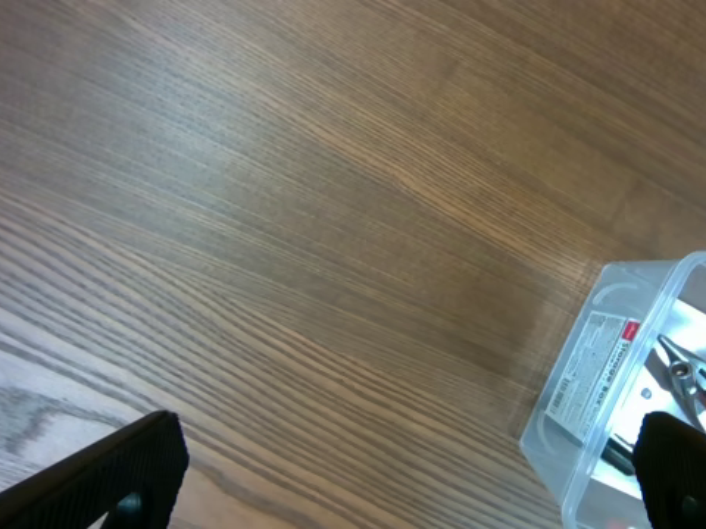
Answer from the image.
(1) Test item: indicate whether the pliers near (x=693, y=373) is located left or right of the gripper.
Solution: To line up with the pliers near (x=693, y=373), the gripper must shift right.
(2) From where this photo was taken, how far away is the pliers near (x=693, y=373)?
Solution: The pliers near (x=693, y=373) are at a depth of 38.6 centimetres.
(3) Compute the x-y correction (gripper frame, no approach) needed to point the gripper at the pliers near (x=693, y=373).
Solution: To center the pliers near (x=693, y=373) on the tool axis, the gripper moves 22.7 centimetres to the right and 17.6 centimetres down.
